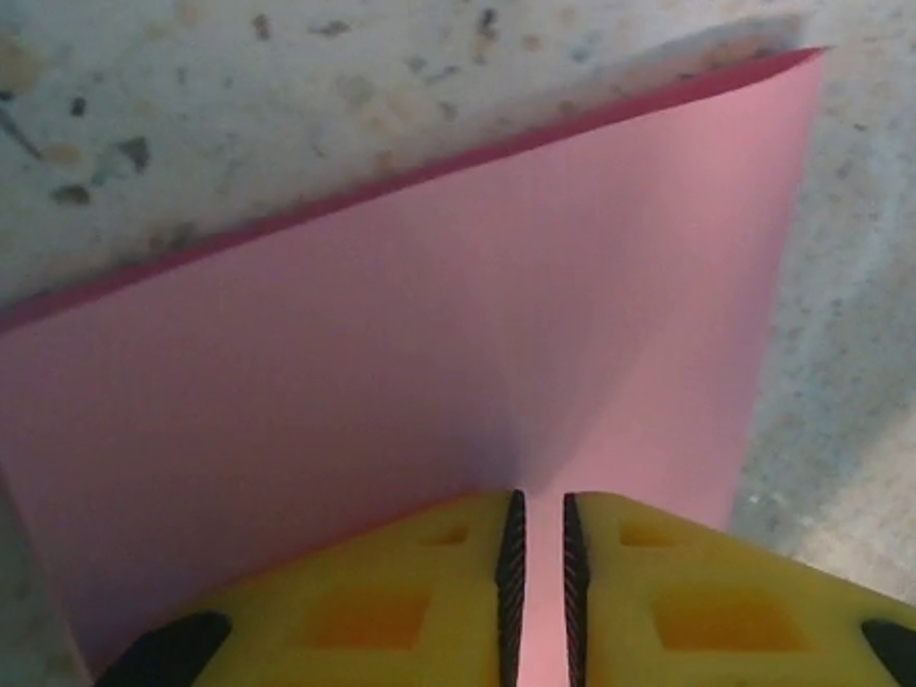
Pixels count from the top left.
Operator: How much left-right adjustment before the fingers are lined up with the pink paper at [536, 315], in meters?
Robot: 0.001 m left.
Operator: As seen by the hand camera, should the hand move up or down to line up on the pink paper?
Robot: Up.
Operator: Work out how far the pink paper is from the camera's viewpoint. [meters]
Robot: Around 0.086 m.
